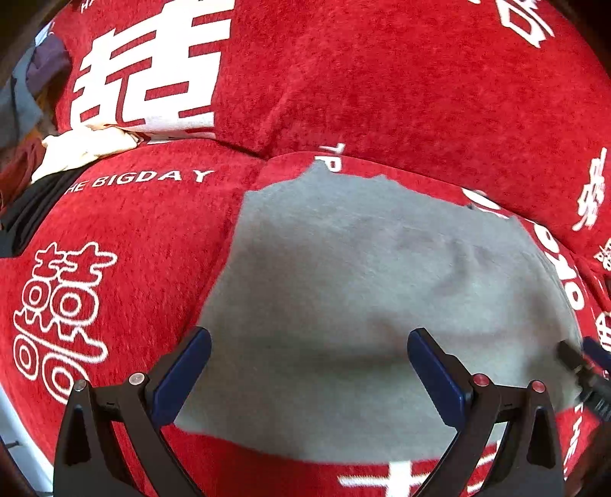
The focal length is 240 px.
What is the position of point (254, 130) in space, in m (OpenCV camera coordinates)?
(-0.070, -0.176, 0.278)

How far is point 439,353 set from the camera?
0.083 metres

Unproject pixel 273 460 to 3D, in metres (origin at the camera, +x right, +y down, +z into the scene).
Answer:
(-0.020, 0.123, 0.106)

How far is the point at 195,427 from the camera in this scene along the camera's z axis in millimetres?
112

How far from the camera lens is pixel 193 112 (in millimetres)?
247

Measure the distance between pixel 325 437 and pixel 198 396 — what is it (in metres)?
0.085

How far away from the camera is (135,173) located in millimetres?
243

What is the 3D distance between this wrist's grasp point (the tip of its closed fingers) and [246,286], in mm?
58

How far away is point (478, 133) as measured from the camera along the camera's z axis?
0.716 feet

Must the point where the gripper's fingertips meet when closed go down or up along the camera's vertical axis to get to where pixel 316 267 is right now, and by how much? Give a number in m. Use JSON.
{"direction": "up", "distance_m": 0.029}

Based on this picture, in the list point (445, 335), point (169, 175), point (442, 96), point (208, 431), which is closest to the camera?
point (208, 431)

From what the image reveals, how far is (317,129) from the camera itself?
10.70 inches

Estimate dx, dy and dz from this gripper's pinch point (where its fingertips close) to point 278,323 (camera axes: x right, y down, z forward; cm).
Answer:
(-1.8, 0.7, 2.1)

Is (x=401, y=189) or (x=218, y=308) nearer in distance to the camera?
(x=218, y=308)

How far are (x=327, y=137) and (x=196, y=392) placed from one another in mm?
309

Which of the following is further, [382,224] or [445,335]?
[382,224]

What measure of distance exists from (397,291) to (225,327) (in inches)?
5.12

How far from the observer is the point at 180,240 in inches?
8.41

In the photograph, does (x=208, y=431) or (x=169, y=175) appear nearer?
(x=208, y=431)

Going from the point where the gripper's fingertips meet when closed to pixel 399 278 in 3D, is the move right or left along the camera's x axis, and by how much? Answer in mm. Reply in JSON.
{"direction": "right", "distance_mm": 75}

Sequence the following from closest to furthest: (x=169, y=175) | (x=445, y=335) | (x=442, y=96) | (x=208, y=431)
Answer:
(x=208, y=431) → (x=445, y=335) → (x=442, y=96) → (x=169, y=175)

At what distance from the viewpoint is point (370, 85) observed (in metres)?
0.211

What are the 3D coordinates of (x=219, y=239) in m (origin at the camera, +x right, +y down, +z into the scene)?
(-0.090, -0.021, 0.232)

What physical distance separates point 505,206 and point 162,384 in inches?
18.42

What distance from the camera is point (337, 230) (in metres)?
0.205

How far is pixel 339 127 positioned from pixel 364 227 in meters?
0.150

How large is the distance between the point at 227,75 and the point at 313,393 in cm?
35.1
